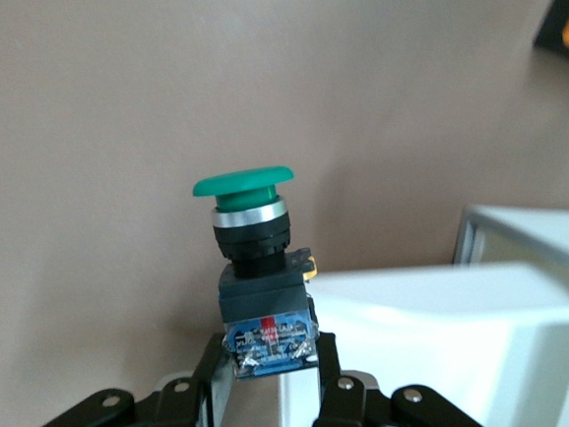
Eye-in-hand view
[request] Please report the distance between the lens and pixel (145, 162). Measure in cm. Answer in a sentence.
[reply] From the viewpoint of this photo, pixel (145, 162) is 30.2 cm away.
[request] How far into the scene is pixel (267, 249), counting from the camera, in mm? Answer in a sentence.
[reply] The camera is separated from pixel (267, 249) by 147 mm.
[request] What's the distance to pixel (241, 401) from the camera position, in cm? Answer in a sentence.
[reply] Seen from the camera, pixel (241, 401) lies at a depth of 36.7 cm.
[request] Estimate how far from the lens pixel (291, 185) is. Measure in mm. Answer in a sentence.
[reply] Pixel (291, 185) has a depth from the camera of 314 mm.
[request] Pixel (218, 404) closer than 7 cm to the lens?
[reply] No
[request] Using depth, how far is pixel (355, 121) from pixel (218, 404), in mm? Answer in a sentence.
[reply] A string stretched from pixel (355, 121) to pixel (218, 404) would measure 233 mm.
